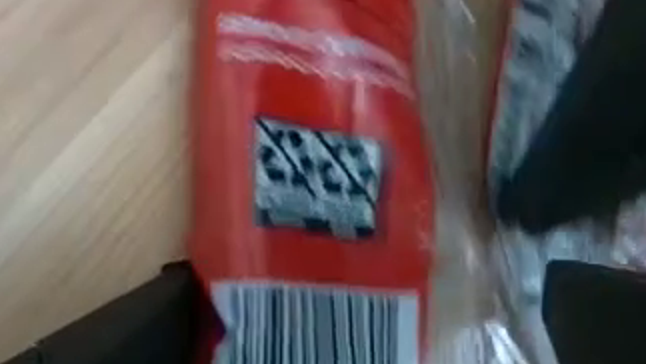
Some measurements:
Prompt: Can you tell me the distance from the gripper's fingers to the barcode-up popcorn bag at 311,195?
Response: 21 millimeters.

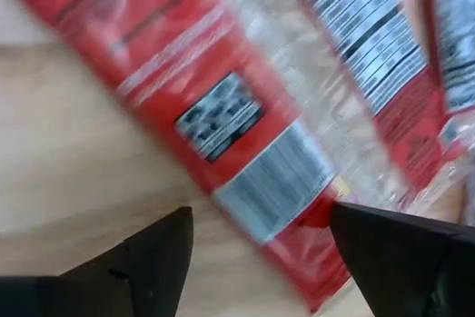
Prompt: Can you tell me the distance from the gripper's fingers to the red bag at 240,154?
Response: 29 millimeters.

